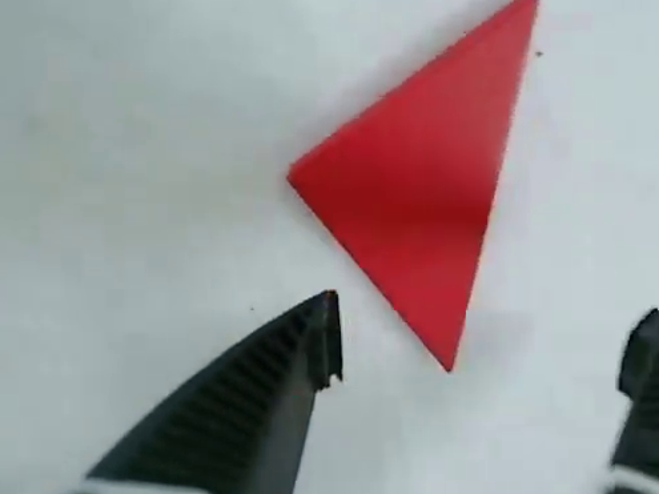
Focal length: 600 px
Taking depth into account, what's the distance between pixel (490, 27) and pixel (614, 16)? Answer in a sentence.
Going straight from pixel (490, 27) to pixel (614, 16) covers 28 mm.
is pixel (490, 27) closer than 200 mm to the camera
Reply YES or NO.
YES
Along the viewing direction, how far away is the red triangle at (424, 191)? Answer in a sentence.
The red triangle at (424, 191) has a depth from the camera of 141 mm.
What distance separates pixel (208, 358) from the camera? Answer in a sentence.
Along the camera's viewing axis, pixel (208, 358) is 172 mm out.
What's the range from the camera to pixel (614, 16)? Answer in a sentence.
In this image, the depth of pixel (614, 16) is roughly 126 mm.
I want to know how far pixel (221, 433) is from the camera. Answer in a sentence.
The z-distance from the camera to pixel (221, 433) is 92 mm.
